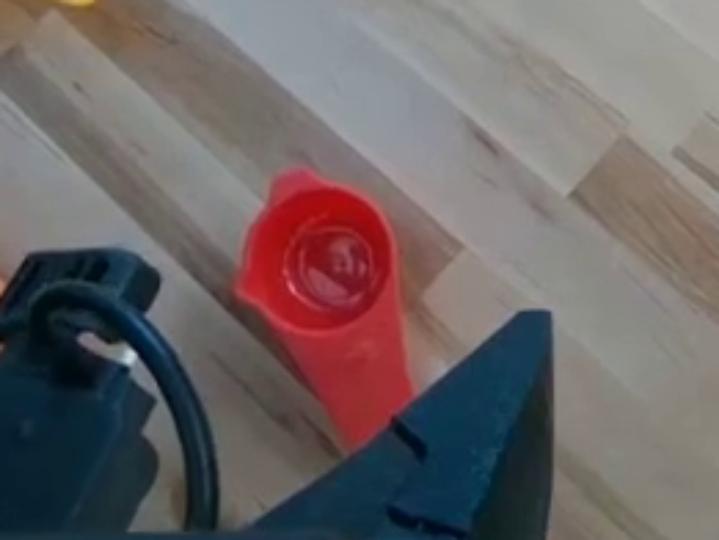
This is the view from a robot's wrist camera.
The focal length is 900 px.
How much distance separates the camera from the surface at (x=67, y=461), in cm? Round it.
26 cm
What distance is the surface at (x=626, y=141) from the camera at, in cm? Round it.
37 cm
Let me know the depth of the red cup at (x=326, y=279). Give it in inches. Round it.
15 in
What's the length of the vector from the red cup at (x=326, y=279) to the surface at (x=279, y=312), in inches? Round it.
1 in
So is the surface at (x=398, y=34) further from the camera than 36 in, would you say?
no
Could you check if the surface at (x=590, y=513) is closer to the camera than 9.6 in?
no
